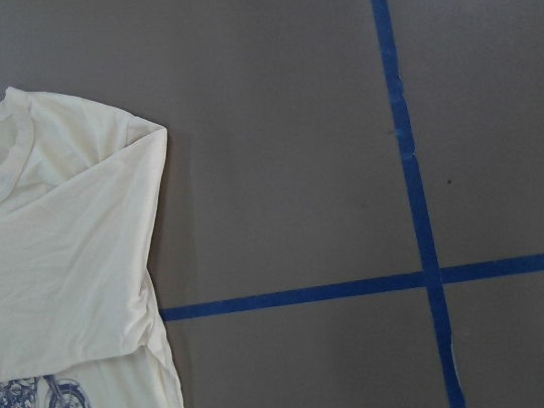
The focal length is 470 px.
Q1. When you look at this picture and think about how far things are from the camera, which would you say is nearer, the surface at (160, 336) or the surface at (445, 283)?
1. the surface at (445, 283)
2. the surface at (160, 336)
A1. 1

Q2. Checking: how far is the surface at (395, 244) from the surface at (445, 283)?
1. 6.8 centimeters
2. 3.9 centimeters
A2. 2

Q3. Need depth of the surface at (134, 349) from the camera.
1. 34.4 centimeters
2. 16.6 centimeters
3. 8.0 centimeters
A3. 1

Q4. I need to know if the surface at (395, 244) is closer than 19 centimeters to the camera.
1. Yes
2. No
A4. 2

Q5. Please estimate how far the surface at (160, 336) lies from the surface at (152, 180).
1. 115.5 centimeters
2. 25.1 centimeters
3. 11.7 centimeters
4. 53.8 centimeters
A5. 3

